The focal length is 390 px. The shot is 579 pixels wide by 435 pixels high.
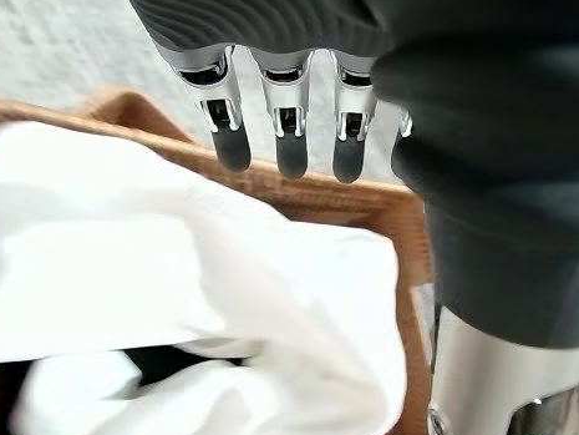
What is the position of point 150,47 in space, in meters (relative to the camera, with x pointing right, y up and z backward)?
(-0.212, 0.259, -0.655)

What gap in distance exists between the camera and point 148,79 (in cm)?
62.9

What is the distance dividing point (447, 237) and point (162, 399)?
0.195m

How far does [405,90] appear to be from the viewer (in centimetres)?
6.0

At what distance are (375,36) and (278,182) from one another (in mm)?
279

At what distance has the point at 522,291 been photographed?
57 mm

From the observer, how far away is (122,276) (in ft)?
0.718

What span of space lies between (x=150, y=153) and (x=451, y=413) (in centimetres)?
22.0

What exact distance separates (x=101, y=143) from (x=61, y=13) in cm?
47.7

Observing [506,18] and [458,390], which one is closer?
[506,18]

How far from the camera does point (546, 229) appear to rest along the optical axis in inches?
2.01

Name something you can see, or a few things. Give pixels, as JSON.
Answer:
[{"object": "white cloth", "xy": [193, 309]}]

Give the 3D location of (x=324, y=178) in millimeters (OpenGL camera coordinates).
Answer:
(33, 35, -364)

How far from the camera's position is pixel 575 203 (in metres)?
0.049

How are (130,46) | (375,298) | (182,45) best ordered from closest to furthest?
(182,45)
(375,298)
(130,46)

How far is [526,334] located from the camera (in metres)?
0.059

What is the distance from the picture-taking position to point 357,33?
76mm

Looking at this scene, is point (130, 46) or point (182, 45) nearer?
point (182, 45)
